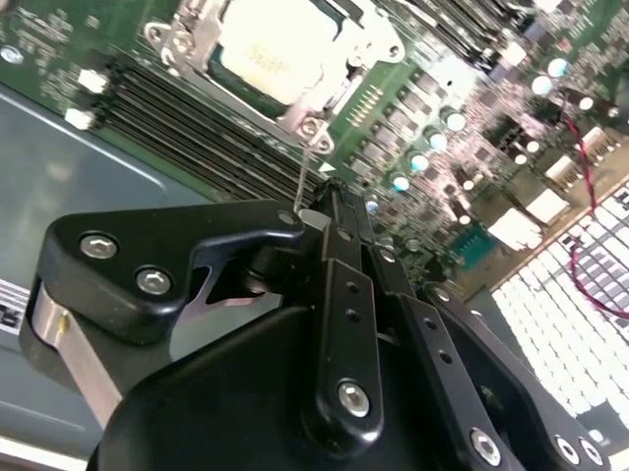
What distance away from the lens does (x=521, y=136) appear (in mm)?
195

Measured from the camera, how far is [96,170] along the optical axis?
198mm

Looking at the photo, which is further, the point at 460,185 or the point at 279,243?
the point at 460,185

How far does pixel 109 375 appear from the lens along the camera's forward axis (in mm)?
66

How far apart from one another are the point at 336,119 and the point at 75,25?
0.421 feet

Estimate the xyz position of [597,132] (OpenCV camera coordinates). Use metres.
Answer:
(0.138, -0.050, 0.189)

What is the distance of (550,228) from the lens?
7.92 inches

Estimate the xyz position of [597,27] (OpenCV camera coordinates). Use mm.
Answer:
(130, -96, 177)

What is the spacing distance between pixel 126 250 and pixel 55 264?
1.2 cm

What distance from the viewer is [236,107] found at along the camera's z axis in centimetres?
19.4

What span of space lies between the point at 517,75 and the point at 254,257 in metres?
0.164

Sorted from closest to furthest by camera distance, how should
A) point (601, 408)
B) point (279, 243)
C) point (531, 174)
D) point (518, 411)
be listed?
point (518, 411), point (279, 243), point (601, 408), point (531, 174)

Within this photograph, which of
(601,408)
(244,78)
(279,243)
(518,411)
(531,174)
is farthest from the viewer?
(531,174)

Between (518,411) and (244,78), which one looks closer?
(518,411)

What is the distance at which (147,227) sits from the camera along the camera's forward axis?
85 mm

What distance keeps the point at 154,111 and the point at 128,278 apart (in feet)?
0.492

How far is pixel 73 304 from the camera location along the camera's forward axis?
0.236 ft

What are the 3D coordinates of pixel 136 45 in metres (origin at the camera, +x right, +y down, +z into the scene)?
(-0.083, -0.089, 0.180)

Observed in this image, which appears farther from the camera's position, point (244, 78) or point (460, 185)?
point (460, 185)

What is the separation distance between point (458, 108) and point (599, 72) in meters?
0.068

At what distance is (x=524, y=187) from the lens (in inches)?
8.12

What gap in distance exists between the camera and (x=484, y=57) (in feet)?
0.565
